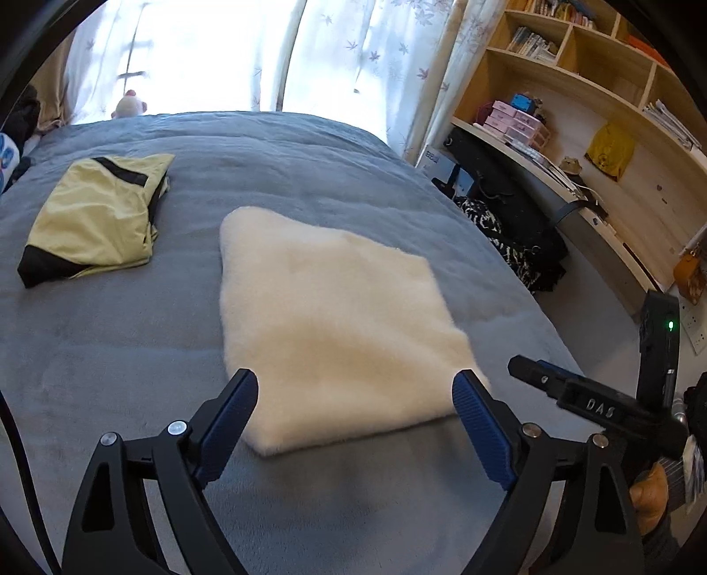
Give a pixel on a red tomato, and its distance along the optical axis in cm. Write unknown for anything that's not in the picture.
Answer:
unknown
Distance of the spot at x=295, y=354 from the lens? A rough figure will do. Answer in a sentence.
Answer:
I'd estimate 22 cm.
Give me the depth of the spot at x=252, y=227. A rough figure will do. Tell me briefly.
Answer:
30 cm.
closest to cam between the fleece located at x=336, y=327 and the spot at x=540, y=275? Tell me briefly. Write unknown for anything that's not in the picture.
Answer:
The fleece located at x=336, y=327, I think.
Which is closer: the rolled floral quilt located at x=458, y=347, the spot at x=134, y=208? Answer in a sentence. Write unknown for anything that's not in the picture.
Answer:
unknown
